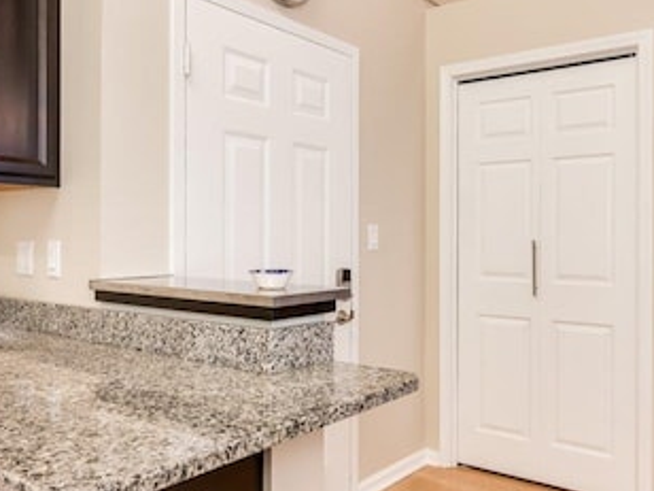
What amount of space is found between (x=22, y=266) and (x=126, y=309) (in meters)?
0.64

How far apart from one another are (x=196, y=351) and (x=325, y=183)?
1.28m

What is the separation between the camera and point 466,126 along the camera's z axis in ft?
11.0

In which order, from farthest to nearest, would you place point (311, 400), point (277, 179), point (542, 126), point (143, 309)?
1. point (542, 126)
2. point (277, 179)
3. point (143, 309)
4. point (311, 400)

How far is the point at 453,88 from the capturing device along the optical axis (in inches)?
132

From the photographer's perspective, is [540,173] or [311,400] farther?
[540,173]

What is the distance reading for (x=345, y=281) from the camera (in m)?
2.86

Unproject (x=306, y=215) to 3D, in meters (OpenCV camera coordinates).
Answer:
(-0.08, -0.13, 2.69)

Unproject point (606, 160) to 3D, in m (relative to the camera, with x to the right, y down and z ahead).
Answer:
(1.30, -0.40, 2.85)

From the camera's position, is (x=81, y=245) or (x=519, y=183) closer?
(x=81, y=245)

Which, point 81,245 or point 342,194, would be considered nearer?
point 81,245

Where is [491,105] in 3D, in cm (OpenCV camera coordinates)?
(86, -73, 323)

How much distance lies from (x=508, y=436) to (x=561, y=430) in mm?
294

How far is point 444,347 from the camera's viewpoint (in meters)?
3.39

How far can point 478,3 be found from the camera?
3.20 metres

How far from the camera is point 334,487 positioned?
286cm

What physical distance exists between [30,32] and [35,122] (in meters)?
0.27

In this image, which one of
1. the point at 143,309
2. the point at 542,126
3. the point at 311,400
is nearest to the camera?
the point at 311,400

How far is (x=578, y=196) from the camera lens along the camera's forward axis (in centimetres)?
294

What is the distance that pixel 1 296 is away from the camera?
7.94ft

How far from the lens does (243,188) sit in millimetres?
2447

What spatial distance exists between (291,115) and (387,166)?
2.36ft

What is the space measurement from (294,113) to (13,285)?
1.22m
